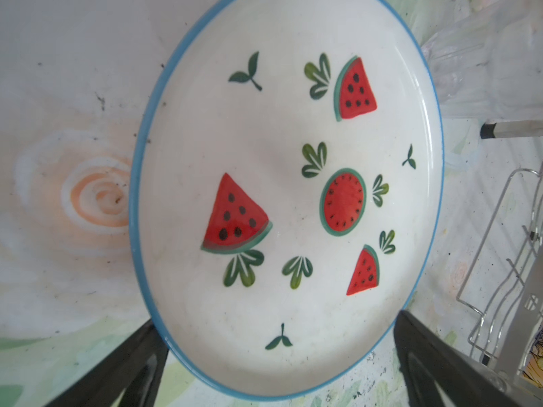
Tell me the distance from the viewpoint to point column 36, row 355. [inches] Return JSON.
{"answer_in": 4.2}
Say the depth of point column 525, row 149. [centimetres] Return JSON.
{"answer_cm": 32.6}
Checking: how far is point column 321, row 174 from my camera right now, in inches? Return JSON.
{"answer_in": 5.1}
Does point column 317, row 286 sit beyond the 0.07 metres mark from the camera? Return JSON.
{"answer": true}
